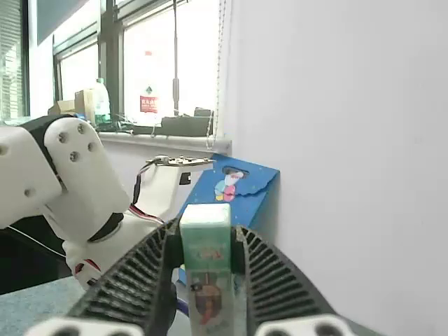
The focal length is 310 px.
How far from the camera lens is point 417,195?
44.0cm

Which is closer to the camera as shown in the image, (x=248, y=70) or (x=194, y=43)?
(x=248, y=70)

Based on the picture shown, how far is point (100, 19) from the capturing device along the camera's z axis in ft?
4.89

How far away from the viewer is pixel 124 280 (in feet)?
0.29

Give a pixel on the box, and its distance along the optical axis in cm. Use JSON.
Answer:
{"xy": [227, 189], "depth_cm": 65.1}

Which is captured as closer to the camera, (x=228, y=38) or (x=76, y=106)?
(x=228, y=38)

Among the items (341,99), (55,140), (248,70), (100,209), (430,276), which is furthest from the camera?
(248,70)

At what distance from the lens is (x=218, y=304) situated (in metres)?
0.13

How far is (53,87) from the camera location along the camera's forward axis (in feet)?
7.12

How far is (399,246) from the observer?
459mm

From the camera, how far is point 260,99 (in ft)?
2.11

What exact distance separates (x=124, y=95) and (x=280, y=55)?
1.01 meters

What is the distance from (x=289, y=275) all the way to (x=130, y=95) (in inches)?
56.40

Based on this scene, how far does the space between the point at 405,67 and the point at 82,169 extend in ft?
1.50

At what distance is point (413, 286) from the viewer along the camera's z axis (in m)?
0.45

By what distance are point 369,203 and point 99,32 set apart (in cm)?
150.0

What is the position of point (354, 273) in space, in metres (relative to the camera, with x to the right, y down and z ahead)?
(0.198, 0.170, 0.509)

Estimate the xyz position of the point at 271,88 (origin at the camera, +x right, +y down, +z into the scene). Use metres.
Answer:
(0.080, -0.159, 0.624)
